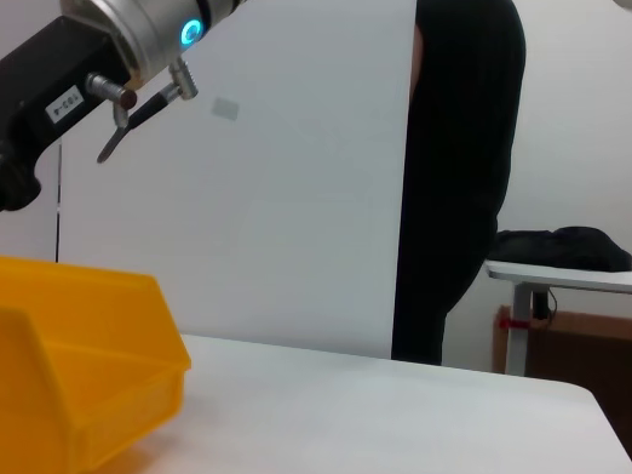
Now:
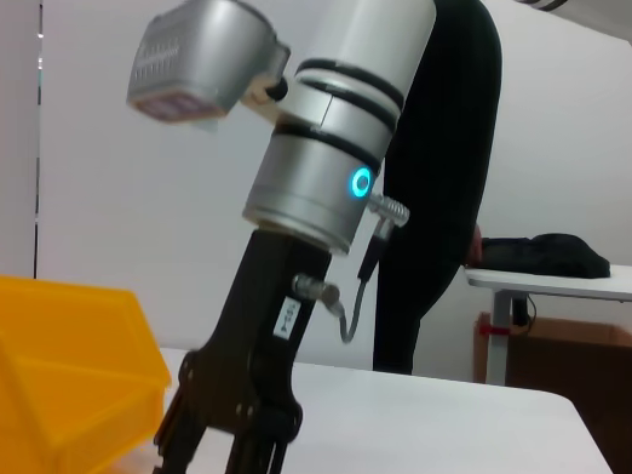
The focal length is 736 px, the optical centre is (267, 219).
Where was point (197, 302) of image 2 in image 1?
[217, 289]
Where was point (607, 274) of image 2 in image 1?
[629, 268]
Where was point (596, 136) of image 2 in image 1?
[620, 128]
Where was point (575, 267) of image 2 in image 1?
[597, 260]
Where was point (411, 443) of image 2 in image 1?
[429, 430]
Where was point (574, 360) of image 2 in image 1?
[595, 354]
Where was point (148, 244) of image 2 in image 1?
[168, 231]
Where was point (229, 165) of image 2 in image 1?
[249, 153]
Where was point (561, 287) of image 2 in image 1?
[582, 281]
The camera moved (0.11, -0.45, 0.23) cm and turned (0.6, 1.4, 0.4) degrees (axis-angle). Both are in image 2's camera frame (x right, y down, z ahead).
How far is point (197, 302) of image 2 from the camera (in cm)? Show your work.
Match in image 1: (217, 289)
Lens distortion: small
Without the rotation = (217, 289) rotated by (-0.6, -1.4, -0.4) degrees = (199, 297)
Shift in y = 297 - 302 = -5 px, too small to triangulate
Depth by eye ≈ 85.0 cm
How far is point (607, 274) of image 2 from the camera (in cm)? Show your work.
Match in image 1: (629, 268)
Lens distortion: small
Without the rotation = (629, 268) rotated by (-0.6, -1.4, -0.4) degrees = (608, 273)
Shift in x = 608 - 607 = 1 px, too small to triangulate
Depth by eye ≈ 215.9 cm
